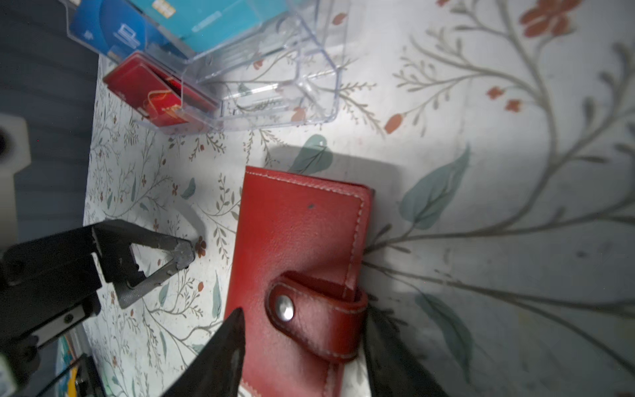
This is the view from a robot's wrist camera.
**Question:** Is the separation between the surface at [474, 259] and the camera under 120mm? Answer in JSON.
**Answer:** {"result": true}

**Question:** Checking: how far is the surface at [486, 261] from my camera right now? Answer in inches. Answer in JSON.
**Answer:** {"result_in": 2.9}

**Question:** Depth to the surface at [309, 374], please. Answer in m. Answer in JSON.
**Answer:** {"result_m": 0.091}

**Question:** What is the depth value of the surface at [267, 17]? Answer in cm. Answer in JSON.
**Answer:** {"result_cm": 10.6}

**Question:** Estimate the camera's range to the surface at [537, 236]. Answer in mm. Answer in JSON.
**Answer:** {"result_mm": 67}

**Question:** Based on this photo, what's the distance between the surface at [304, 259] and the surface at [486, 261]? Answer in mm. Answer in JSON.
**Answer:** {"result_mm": 64}

